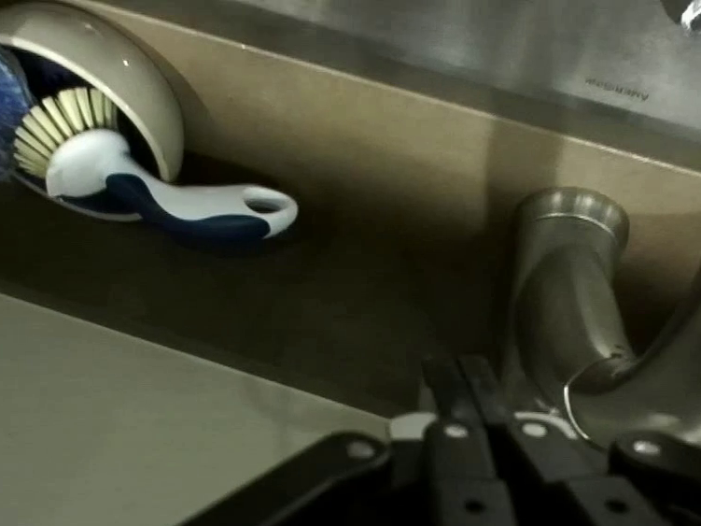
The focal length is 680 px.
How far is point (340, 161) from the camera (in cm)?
39.7
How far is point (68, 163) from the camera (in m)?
0.374
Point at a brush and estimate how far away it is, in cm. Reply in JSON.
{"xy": [67, 146], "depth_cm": 36.9}
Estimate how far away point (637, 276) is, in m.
0.401
